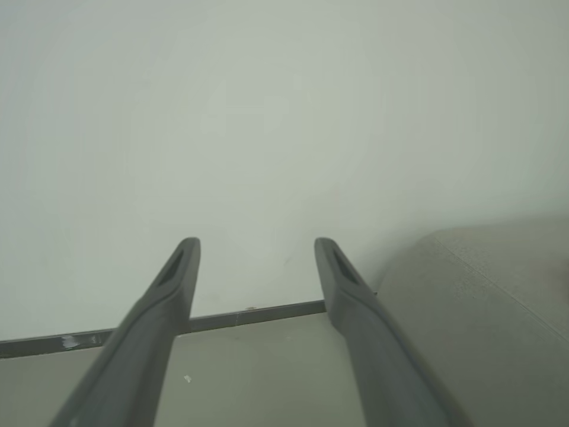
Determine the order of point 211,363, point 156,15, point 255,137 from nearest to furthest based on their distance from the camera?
point 156,15 → point 255,137 → point 211,363

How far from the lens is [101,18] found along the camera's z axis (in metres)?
0.308

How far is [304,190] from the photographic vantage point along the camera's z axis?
55.0cm

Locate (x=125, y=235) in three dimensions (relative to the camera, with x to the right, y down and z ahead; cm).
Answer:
(-26.6, 3.7, 46.6)

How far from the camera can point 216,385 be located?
0.545m

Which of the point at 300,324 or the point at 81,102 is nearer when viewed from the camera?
the point at 81,102

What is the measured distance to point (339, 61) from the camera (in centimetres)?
44.2

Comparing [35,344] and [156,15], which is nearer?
[156,15]

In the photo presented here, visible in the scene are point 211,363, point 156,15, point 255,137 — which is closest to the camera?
point 156,15

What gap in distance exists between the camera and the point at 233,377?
567mm

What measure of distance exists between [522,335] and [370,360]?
0.499 m

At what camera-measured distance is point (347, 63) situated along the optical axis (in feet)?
1.470

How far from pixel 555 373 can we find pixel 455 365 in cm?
13.9

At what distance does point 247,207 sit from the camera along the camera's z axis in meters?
0.524

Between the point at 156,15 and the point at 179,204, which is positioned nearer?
the point at 156,15

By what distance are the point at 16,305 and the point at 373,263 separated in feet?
2.457

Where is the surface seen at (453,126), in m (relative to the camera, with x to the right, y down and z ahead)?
(0.341, -0.177, 0.596)

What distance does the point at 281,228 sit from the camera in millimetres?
580

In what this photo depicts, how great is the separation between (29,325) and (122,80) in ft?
1.585

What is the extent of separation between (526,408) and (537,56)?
0.633m

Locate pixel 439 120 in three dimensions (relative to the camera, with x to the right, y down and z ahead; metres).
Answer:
(0.302, -0.182, 0.575)

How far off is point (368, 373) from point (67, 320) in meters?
0.642

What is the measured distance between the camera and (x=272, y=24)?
381 millimetres
